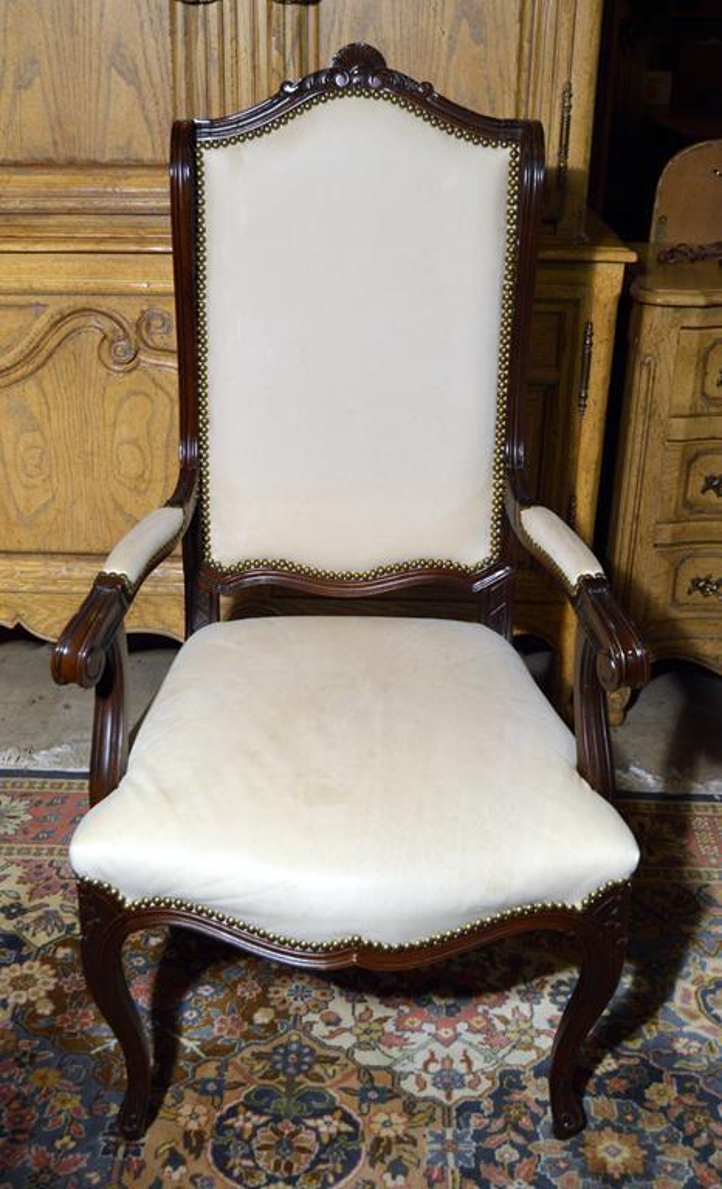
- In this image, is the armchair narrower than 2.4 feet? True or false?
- True.
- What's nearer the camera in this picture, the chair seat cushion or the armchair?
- The chair seat cushion.
